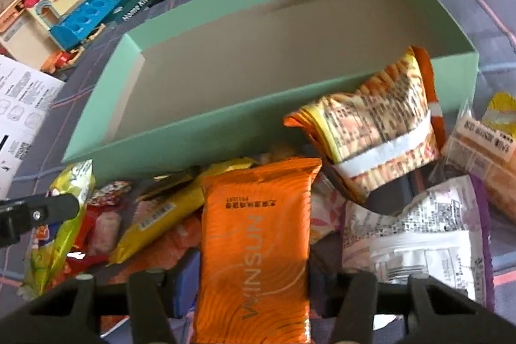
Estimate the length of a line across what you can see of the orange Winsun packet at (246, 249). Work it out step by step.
True size ≈ 4.4 cm
Edge pixels: (201, 247), (308, 254)
Apparent size = √((308 - 201)² + (254 - 247)²) = 107 px
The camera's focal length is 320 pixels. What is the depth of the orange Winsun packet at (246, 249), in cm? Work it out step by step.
Distance from the camera = focal length · true size / apparent size = 320 · 4.4 / 107 = 13.2 cm
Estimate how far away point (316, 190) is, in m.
0.217
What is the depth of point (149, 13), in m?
0.589
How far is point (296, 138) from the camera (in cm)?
24.8
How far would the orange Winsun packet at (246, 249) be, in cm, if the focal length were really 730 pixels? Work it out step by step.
Distance from the camera = focal length · true size / apparent size = 730 · 4.4 / 107 = 30.0 cm
